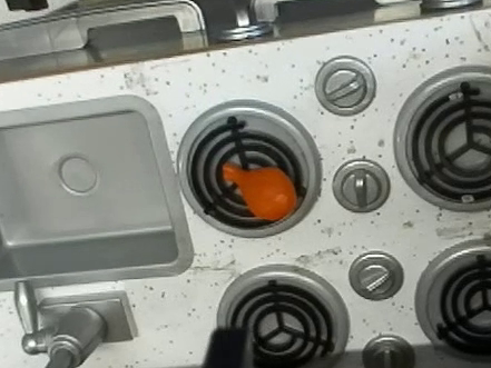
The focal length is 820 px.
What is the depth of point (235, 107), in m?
0.716
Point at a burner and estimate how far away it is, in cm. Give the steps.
Position in the image: (469, 140)
Opposite edges: (464, 210), (479, 69)
Size in pixels = √((479 - 464)² + (210 - 69)²) = 142 px
Actual size ≈ 12.3 cm
Depth = focal length × actual size / size in pixels = 820 × 12.3 / 142 = 71.0 cm
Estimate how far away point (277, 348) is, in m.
0.822
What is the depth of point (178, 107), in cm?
72.3
